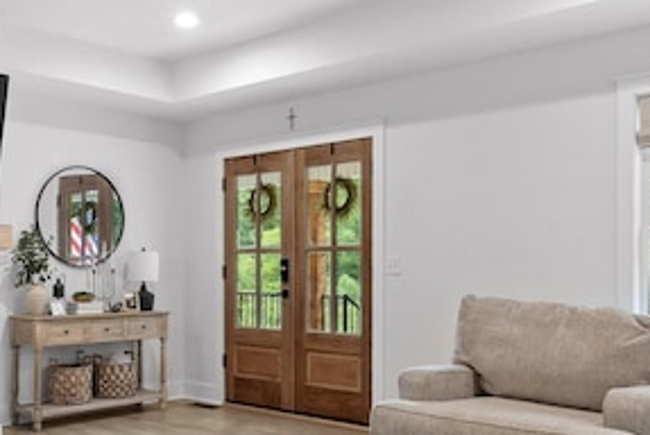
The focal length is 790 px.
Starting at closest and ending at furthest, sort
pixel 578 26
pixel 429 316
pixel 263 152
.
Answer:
pixel 578 26
pixel 429 316
pixel 263 152

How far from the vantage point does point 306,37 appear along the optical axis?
5.05 metres

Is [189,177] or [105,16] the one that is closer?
[105,16]

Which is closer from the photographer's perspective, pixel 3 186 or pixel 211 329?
pixel 3 186

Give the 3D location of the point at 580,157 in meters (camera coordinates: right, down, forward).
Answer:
(1.42, -0.33, 4.52)

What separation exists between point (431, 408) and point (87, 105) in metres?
3.72

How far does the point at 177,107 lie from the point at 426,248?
7.42 ft

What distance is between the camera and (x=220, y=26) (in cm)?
507

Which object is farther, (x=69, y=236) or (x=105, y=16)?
(x=69, y=236)

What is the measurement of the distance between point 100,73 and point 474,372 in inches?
127

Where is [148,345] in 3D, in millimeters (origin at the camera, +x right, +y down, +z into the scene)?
(-1414, 1024, 6191)

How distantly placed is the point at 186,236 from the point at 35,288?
160 centimetres

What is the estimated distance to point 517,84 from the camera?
15.7ft

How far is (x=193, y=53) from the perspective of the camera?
5.70 meters

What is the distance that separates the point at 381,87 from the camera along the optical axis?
17.7 ft

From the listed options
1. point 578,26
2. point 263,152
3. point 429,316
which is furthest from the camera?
point 263,152

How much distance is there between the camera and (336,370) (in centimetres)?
555

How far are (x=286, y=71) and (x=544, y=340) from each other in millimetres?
2398

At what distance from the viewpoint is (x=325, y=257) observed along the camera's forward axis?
5.70m

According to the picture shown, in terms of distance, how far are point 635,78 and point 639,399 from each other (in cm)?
193

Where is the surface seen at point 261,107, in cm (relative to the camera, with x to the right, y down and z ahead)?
(-49, -83, 608)

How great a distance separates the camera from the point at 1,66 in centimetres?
489

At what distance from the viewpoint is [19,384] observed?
535 cm
